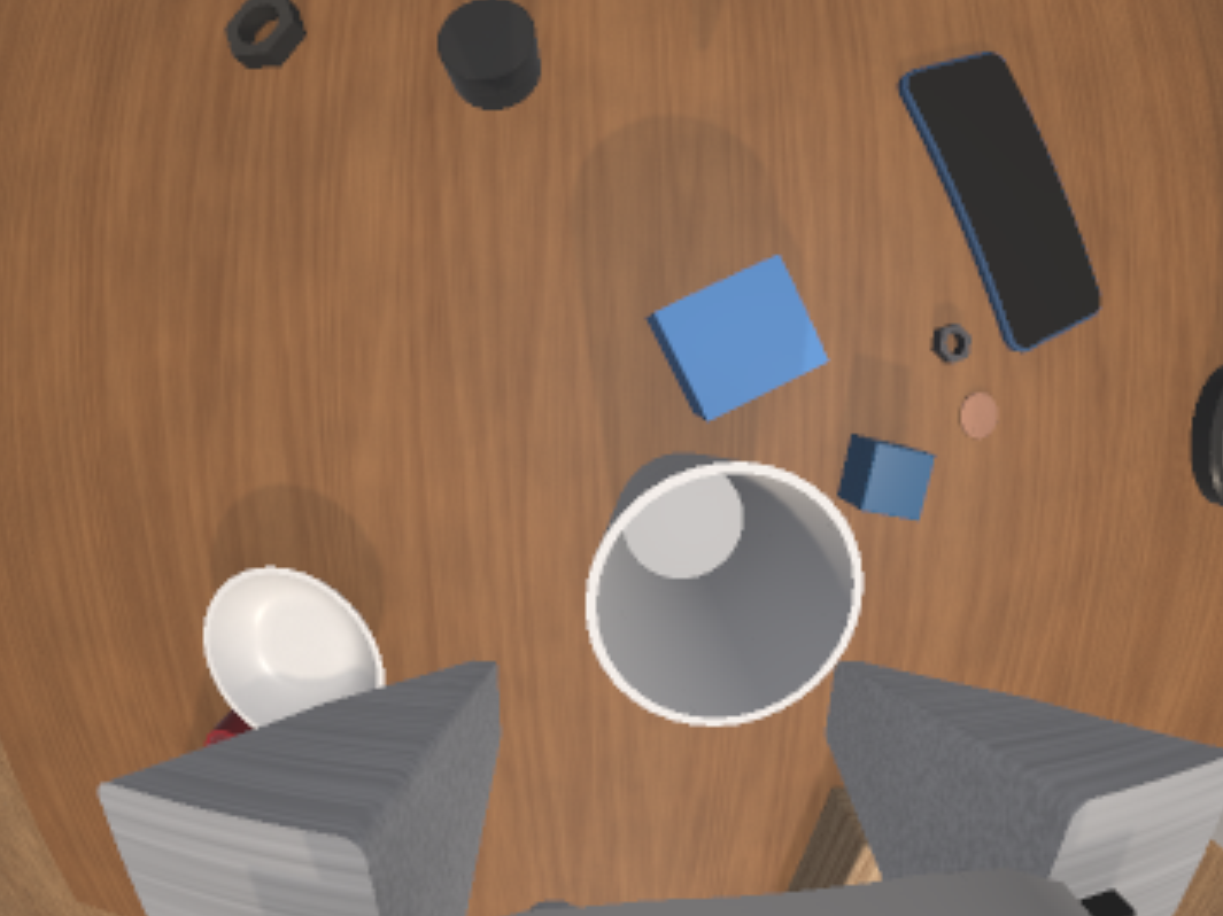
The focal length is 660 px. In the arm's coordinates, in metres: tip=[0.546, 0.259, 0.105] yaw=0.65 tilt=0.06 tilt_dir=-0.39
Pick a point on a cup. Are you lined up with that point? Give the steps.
Cup: at (721, 590)
Spot straight below the gripper: (626, 519)
Gap right in the picture: about 0.039 m
Gap up in the picture: about -0.025 m
Picture right, in the arm's axes = (cos(yaw), sin(yaw)) = (cos(0.65), sin(0.65)) = (0.796, 0.605)
Picture up, in the arm's axes = (-sin(yaw), cos(yaw)) = (-0.605, 0.796)
Move = gap right * picture right + gap up * picture up = 0.039 * (0.796, 0.605) + (-0.025) * (-0.605, 0.796) = (0.046, 0.004) m
New position = tip + move = (0.546, 0.259) + (0.046, 0.004) = (0.592, 0.263) m
Length of the move = sqrt(0.046^2 + 0.004^2) = 0.046 m
Lined up (within 0.02 m)? 0.046 >= 0.02, so no
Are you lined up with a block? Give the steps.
Block: at (738, 339)
Spot straight below the gripper: (626, 519)
Gap right in the picture: about 0.037 m
Gap up in the picture: about 0.076 m
Picture right, in the arm's axes = (cos(yaw), sin(yaw)) = (cos(0.65), sin(0.65)) = (0.796, 0.605)
Picture up, in the arm's axes = (-sin(yaw), cos(yaw)) = (-0.605, 0.796)
Move = gap right * picture right + gap up * picture up = 0.037 * (0.796, 0.605) + 0.076 * (-0.605, 0.796) = (-0.017, 0.083) m
New position = tip + move = (0.546, 0.259) + (-0.017, 0.083) = (0.529, 0.342) m
Length of the move = sqrt((-0.017)^2 + 0.083^2) = 0.085 m
Lined up (within 0.02 m)? 0.085 >= 0.02, so no
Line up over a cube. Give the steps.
Cube: at (887, 476)
Spot straight below the gripper: (626, 519)
Gap right in the picture: about 0.104 m
Gap up in the picture: about 0.025 m
Picture right, in the arm's axes = (cos(yaw), sin(yaw)) = (cos(0.65), sin(0.65)) = (0.796, 0.605)
Picture up, in the arm's axes = (-sin(yaw), cos(yaw)) = (-0.605, 0.796)
Move = gap right * picture right + gap up * picture up = 0.104 * (0.796, 0.605) + 0.025 * (-0.605, 0.796) = (0.068, 0.083) m
New position = tip + move = (0.546, 0.259) + (0.068, 0.083) = (0.614, 0.342) m
Length of the move = sqrt(0.068^2 + 0.083^2) = 0.107 m
Already lined up (within 0.02 m)? 0.107 >= 0.02, so no
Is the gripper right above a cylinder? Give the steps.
Cylinder: at (490, 53)
Spot straight below the gripper: (626, 519)
Gap right in the picture: about -0.057 m
Gap up in the picture: about 0.184 m
Picture right, in the arm's axes = (cos(yaw), sin(yaw)) = (cos(0.65), sin(0.65)) = (0.796, 0.605)
Picture up, in the arm's axes = (-sin(yaw), cos(yaw)) = (-0.605, 0.796)
Move = gap right * picture right + gap up * picture up = -0.057 * (0.796, 0.605) + 0.184 * (-0.605, 0.796) = (-0.157, 0.112) m
New position = tip + move = (0.546, 0.259) + (-0.157, 0.112) = (0.389, 0.371) m
Length of the move = sqrt((-0.157)^2 + 0.112^2) = 0.193 m
Lined up (within 0.02 m)? 0.193 >= 0.02, so no
